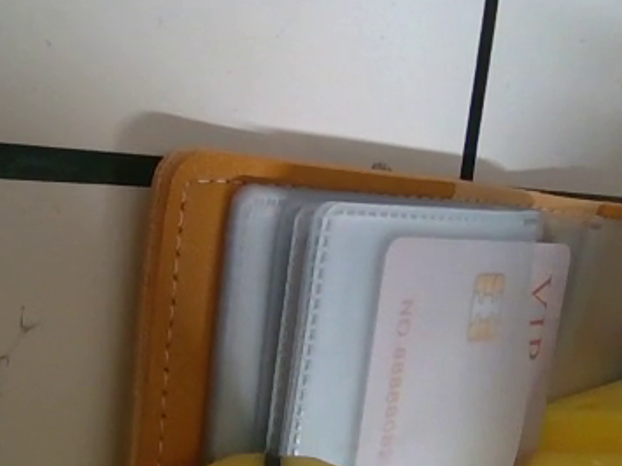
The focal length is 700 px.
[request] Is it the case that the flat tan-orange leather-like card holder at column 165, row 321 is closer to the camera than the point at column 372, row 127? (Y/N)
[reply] Y.
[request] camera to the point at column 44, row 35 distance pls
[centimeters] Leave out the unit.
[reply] 7.5
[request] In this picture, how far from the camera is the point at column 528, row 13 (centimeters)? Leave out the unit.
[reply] 13.4
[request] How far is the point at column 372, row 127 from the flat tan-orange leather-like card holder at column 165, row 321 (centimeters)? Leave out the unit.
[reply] 4.7
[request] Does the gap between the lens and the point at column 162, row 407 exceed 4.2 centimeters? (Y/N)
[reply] Y.
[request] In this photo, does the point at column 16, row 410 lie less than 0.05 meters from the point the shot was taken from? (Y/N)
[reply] N.
